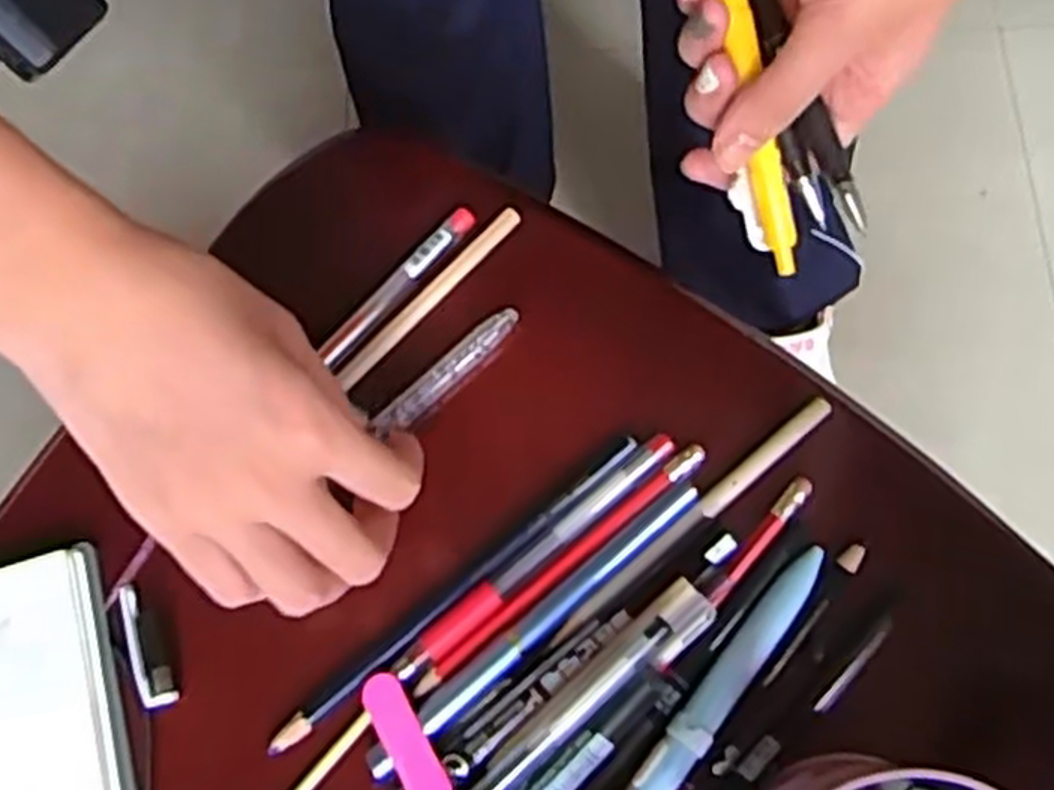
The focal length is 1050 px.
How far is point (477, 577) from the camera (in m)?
0.361
